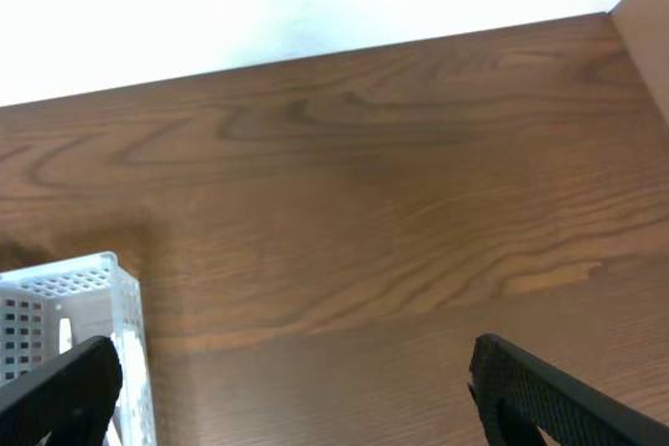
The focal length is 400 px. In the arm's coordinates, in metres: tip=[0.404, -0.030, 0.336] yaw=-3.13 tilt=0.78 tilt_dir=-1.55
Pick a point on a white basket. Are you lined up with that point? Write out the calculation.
White basket: at (81, 289)
Going straight down, the gripper lands at: (293, 367)
Offset right in the picture ~ -0.228 m
Offset up in the picture ~ 0.078 m
Picture right, in the arm's axes = (cos(yaw), sin(yaw)) = (cos(-3.13), sin(-3.13)) = (-1.000, -0.012)
Picture up, in the arm's axes = (-sin(yaw), cos(yaw)) = (0.012, -1.000)
Move = offset right * picture right + offset up * picture up = -0.228 * (-1.000, -0.012) + 0.078 * (0.012, -1.000) = (0.229, -0.075) m
Target = tip + move = (0.404, -0.030) + (0.229, -0.075) = (0.633, -0.105) m
Length of the move = sqrt(0.229**2 + (-0.075)**2) = 0.241 m
Lined up (within 0.02 m)? 0.241 >= 0.02, so no
